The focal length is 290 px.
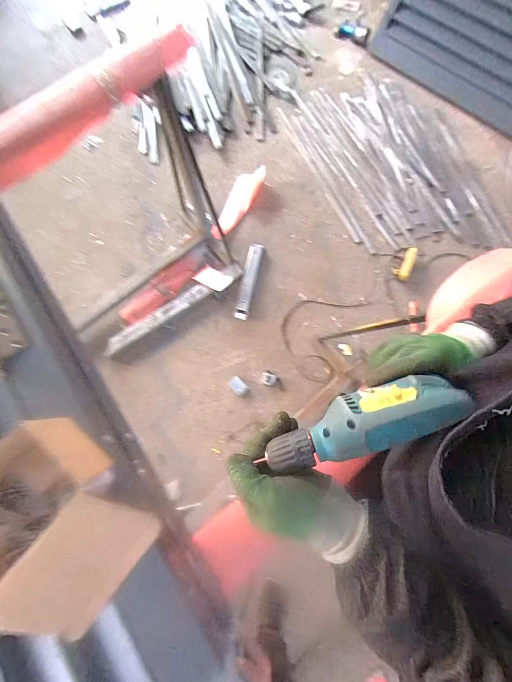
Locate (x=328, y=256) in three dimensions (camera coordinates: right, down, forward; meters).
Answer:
(0.408, -0.473, 1.632)

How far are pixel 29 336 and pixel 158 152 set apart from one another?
177.4 cm

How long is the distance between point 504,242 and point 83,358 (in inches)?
88.15

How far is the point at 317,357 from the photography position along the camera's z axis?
1423 millimetres

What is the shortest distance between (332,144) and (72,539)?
2.458 m

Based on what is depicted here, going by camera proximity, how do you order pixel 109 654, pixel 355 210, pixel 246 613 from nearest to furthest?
pixel 109 654, pixel 246 613, pixel 355 210

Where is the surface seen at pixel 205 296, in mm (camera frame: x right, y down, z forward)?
(-256, -226, 1470)

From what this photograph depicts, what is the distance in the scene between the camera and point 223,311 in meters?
1.488

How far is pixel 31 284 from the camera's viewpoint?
0.555 m

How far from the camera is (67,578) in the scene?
0.332 m

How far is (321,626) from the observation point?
46.67 inches

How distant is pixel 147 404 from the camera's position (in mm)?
1333

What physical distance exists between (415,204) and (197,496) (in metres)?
2.091

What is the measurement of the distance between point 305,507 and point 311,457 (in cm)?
4.6

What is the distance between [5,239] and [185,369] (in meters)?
0.935

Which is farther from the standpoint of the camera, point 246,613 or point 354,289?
point 354,289

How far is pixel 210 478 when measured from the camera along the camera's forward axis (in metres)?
1.309

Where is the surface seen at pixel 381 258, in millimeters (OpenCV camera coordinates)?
(707, -462, 1640)

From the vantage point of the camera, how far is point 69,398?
44.6cm

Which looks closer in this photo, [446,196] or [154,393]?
[154,393]

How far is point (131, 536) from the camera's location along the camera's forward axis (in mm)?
362

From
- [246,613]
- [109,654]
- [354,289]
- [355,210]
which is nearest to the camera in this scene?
[109,654]

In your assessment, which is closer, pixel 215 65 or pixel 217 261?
pixel 217 261
